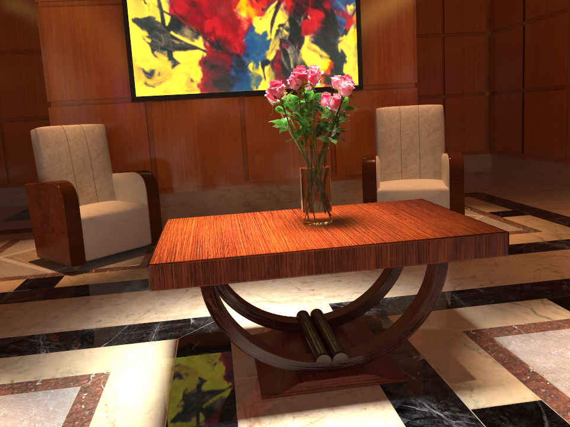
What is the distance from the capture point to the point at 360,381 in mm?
1853

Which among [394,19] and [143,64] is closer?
[143,64]

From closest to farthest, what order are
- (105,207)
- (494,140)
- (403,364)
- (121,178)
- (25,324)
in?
1. (403,364)
2. (25,324)
3. (105,207)
4. (121,178)
5. (494,140)

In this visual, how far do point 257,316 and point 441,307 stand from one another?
92 centimetres

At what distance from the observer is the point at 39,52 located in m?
6.26

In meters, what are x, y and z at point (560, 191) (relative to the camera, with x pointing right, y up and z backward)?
(2.84, 0.23, -5.41)

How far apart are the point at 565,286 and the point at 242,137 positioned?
2.83 meters

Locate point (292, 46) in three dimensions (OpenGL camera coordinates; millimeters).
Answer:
(63, 1437, -4445)

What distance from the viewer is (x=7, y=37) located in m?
6.16

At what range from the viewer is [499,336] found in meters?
2.19

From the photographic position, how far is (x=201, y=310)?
2671 millimetres

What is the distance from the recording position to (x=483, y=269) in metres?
3.07

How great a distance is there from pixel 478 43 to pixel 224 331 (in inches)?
254

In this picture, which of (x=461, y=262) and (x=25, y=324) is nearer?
(x=25, y=324)

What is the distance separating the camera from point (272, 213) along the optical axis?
227cm

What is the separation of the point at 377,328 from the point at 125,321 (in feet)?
3.98

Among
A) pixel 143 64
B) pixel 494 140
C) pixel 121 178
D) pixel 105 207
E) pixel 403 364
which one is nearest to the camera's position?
pixel 403 364

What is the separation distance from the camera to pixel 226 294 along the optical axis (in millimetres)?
2153

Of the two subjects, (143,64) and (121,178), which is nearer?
(121,178)

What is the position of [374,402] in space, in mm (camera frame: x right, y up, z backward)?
(296, -624, -1758)

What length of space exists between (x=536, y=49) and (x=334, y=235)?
17.7ft

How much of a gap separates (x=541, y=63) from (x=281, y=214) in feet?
16.6

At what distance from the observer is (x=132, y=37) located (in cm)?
426
